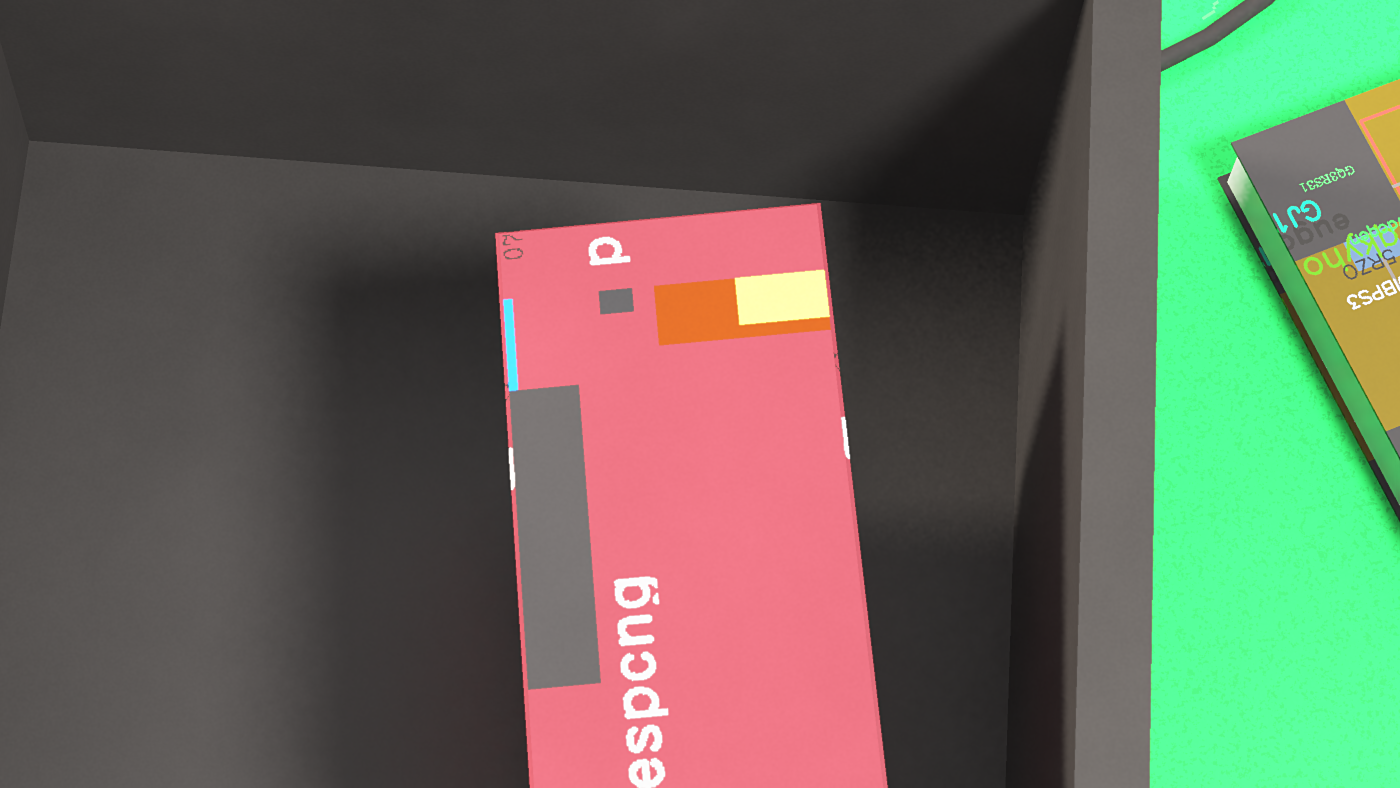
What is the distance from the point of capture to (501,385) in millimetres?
814

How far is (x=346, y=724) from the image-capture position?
781 mm

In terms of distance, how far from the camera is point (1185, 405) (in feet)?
2.70

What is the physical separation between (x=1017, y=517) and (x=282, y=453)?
0.542ft

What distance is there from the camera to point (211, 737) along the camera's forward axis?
0.78 m

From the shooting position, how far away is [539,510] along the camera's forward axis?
0.68 meters

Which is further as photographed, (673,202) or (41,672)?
(673,202)

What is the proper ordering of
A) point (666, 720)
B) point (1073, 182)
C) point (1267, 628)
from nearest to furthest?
point (666, 720) → point (1073, 182) → point (1267, 628)

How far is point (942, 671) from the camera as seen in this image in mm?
792

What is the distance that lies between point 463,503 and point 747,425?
0.13m

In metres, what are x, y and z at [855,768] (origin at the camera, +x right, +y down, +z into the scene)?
(0.028, 0.068, 0.653)

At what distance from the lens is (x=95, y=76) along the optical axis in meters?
0.80

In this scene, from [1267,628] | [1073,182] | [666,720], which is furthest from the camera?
[1267,628]

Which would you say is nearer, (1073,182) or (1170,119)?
(1073,182)

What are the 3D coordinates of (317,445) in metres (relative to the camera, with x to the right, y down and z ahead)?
(-0.086, 0.012, 0.807)

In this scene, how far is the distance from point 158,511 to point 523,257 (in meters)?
0.14

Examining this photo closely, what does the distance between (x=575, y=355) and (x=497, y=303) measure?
127mm

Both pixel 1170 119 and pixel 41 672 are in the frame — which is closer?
pixel 41 672

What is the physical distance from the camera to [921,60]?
770 millimetres

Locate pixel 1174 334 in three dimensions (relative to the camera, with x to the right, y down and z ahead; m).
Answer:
(0.110, -0.014, 0.829)

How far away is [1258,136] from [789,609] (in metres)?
0.22

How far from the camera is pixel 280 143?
0.83 metres

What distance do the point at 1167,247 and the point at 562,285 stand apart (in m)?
0.19
